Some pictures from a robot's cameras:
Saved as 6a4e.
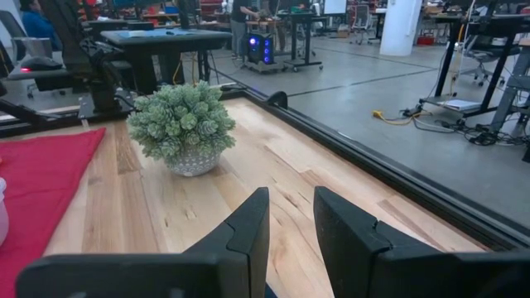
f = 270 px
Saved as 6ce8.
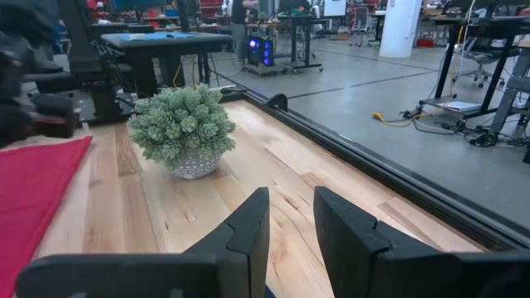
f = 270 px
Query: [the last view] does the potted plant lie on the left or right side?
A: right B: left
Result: B
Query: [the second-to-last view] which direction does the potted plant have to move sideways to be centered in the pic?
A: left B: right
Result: B
